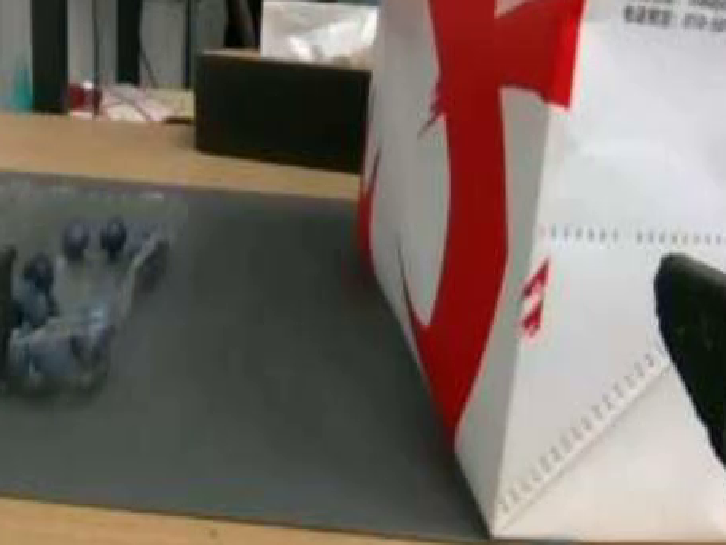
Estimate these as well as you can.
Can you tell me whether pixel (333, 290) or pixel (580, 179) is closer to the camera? Pixel (580, 179), it seems.
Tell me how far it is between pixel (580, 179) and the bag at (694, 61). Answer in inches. Looks like 1.9 in.
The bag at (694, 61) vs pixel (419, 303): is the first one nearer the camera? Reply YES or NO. YES
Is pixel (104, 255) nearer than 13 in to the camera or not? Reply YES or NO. NO
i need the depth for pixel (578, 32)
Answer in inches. The camera is 10.4 in from pixel (578, 32).
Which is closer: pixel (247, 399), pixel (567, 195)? Pretty sure it's pixel (567, 195).
